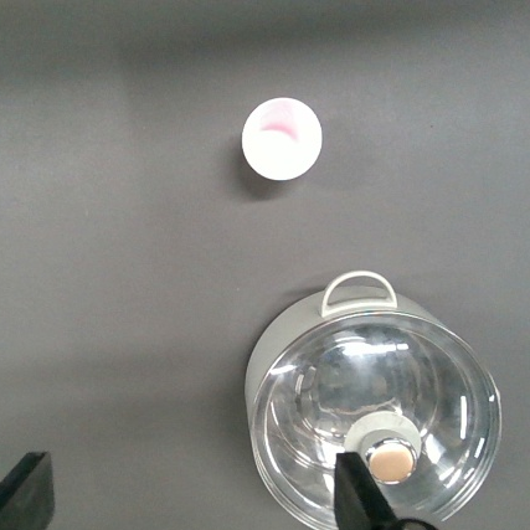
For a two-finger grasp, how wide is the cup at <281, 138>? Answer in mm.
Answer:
roughly 79 mm
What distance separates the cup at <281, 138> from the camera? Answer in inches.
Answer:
roughly 21.2 in
